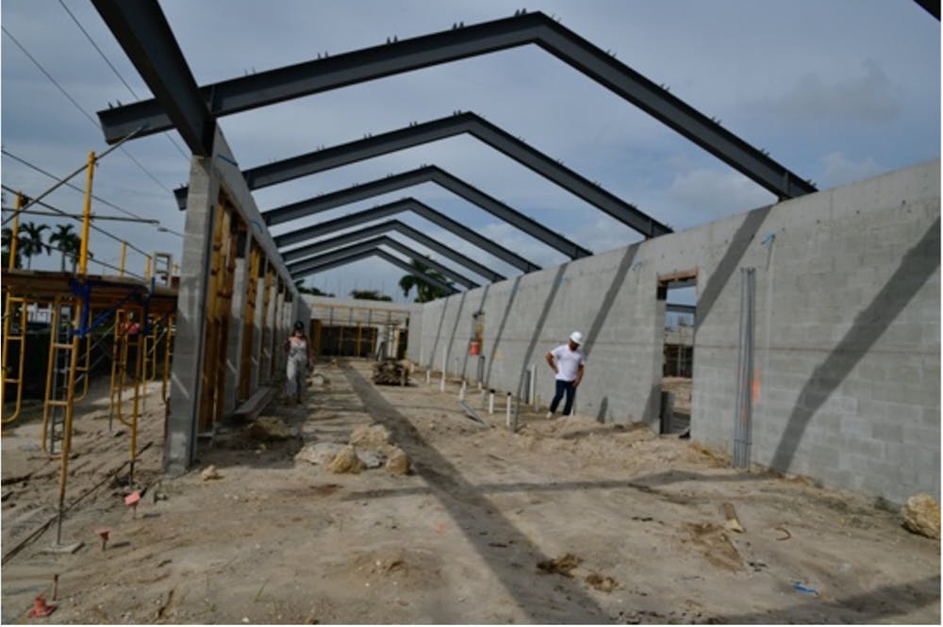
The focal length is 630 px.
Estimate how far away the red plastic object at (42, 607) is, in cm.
364.5
